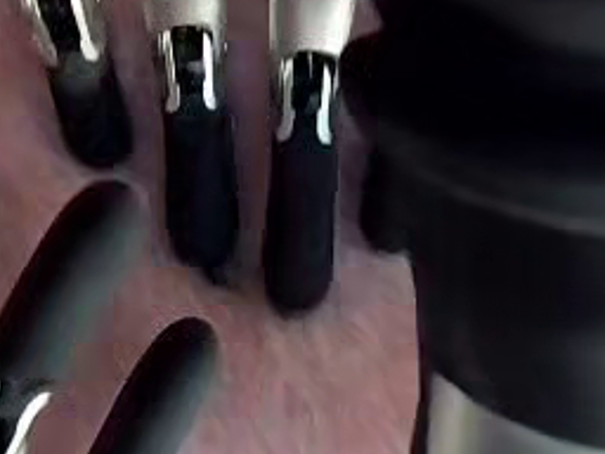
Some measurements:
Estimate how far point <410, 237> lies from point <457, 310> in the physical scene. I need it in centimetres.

1.0 cm

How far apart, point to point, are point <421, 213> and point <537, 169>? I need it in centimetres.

1.9 cm

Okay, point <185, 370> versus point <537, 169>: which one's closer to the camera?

Point <537, 169>

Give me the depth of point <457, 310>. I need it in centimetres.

8.4 cm

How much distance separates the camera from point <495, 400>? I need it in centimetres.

8.6 cm

